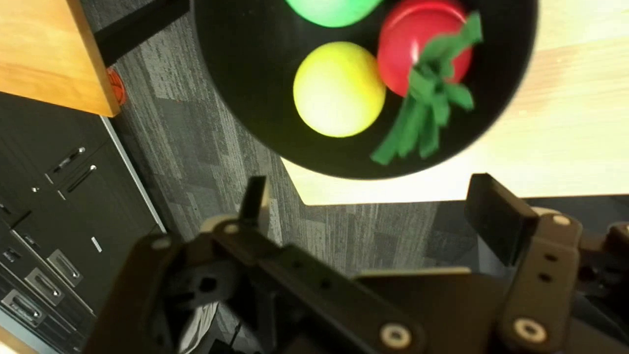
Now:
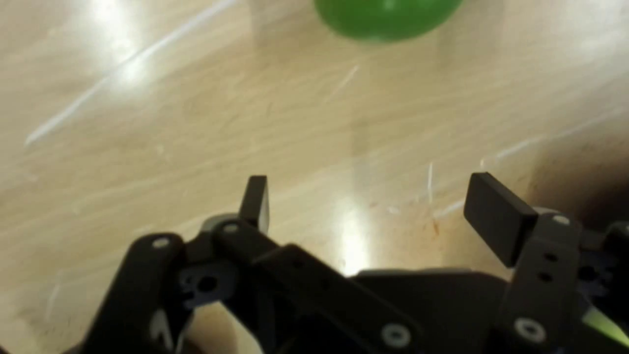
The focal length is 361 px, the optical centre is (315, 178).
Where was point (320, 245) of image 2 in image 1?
out of view
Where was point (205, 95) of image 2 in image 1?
out of view
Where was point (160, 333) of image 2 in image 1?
on the gripper
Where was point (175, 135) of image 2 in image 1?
out of view
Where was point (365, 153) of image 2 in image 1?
out of view
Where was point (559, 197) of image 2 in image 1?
out of view
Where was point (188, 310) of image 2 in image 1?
on the gripper
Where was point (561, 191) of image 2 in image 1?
out of view
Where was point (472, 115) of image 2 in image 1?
out of view
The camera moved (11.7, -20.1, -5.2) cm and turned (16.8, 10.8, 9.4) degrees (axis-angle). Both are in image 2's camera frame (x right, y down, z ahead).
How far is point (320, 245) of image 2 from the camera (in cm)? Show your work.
In image 1: out of view, so can't triangulate
Estimated depth: about 24.4 cm
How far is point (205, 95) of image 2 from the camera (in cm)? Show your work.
In image 1: out of view, so can't triangulate
Estimated depth: about 20.9 cm
